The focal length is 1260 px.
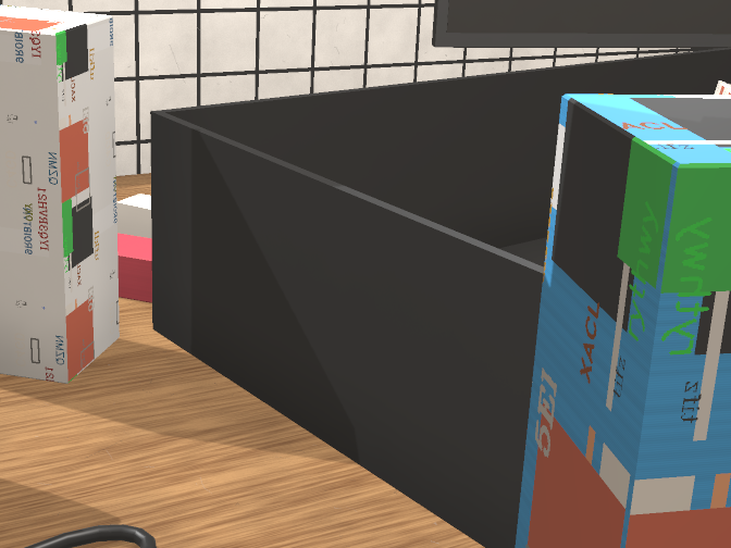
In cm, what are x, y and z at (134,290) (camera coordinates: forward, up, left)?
(71.8, -1.0, 13.1)

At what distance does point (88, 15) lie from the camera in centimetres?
60.5

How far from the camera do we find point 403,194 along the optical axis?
76.1 centimetres

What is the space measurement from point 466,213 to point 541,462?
1.496 feet

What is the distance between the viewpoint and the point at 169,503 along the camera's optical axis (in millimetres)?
514

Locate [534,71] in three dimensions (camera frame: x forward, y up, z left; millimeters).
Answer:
(801, 130, -108)

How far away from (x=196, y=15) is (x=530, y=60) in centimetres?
31.8

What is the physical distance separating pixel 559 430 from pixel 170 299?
35.8 centimetres

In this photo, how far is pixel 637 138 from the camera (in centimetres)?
28.7

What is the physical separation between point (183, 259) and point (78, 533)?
195 millimetres

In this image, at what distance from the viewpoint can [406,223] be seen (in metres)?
0.50

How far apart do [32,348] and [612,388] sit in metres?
0.38

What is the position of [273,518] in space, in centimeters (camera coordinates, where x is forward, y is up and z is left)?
(50.7, -9.8, 3.7)

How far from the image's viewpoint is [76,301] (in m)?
0.61

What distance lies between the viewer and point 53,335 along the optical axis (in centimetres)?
60.6

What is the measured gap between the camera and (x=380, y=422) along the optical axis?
533 mm

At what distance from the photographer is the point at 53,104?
0.57 meters
